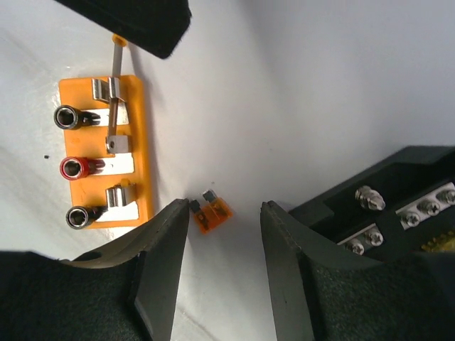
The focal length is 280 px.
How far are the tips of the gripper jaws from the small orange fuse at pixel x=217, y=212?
I estimate 0.5 cm.
